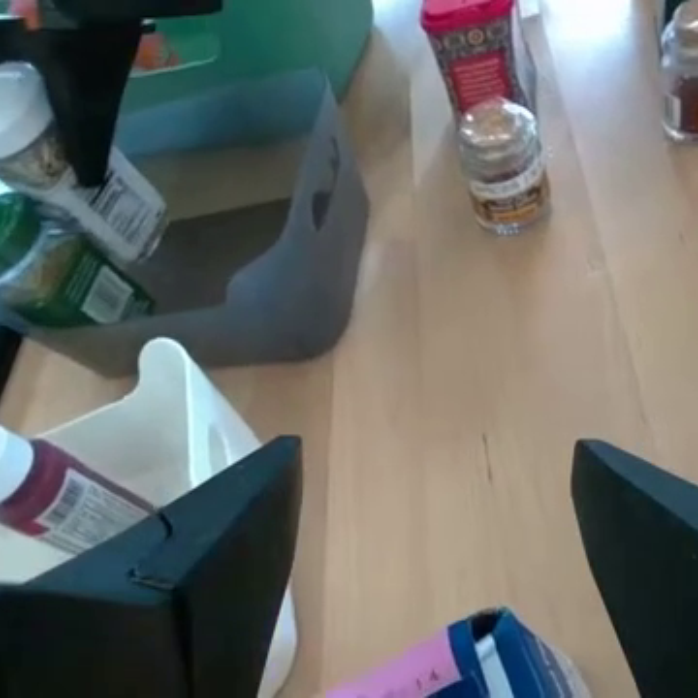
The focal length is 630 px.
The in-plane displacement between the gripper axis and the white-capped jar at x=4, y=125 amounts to 17.1 centimetres left and 5.7 centimetres up.
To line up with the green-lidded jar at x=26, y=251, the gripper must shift left.
